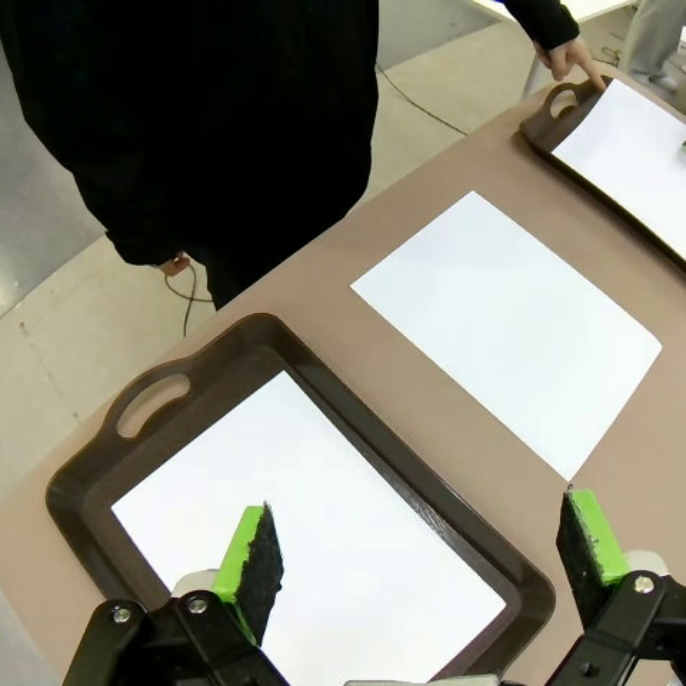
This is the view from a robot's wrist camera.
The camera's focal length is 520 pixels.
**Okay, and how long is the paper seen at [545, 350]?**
At its longest, the paper seen at [545, 350] measures roughly 295 millimeters.

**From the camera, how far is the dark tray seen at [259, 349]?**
The camera is separated from the dark tray seen at [259, 349] by 491 millimeters.

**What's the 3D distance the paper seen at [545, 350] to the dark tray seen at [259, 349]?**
Between the paper seen at [545, 350] and the dark tray seen at [259, 349], the distance is 292 millimeters.

